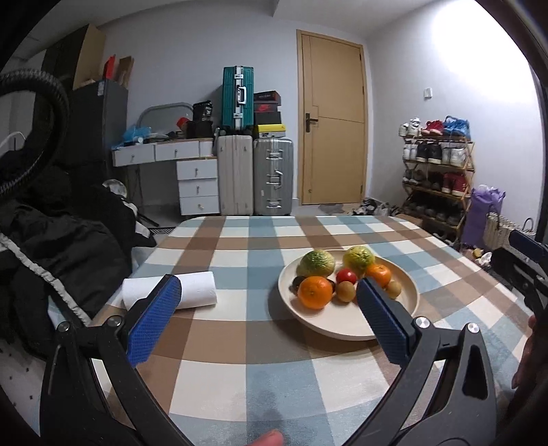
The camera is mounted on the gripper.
### How far off is the white paper roll at 192,290 from whoever took this picture, in m?
It's 0.3 meters away.

### How far off is point 186,176 from whoever took this picture, in m?
It's 1.8 meters away.

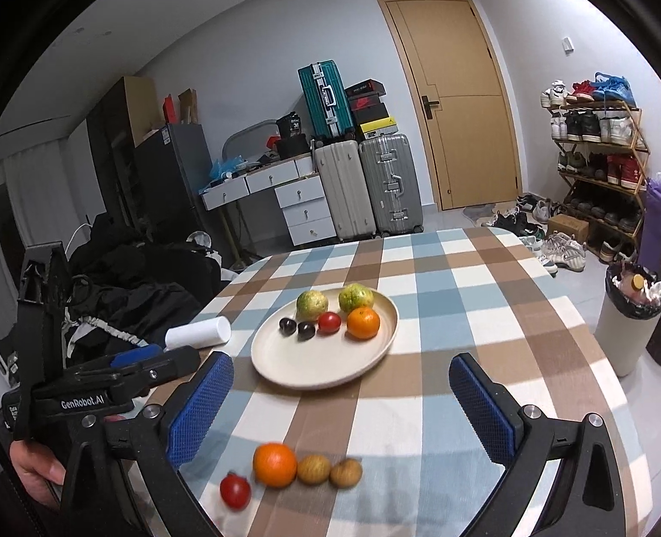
### How far off is the cream plate at 312,364 from whoever took this picture, in m?
It's 0.3 meters away.

### How far off is point 285,297 from whoever took this picture, in m?
It's 0.5 meters away.

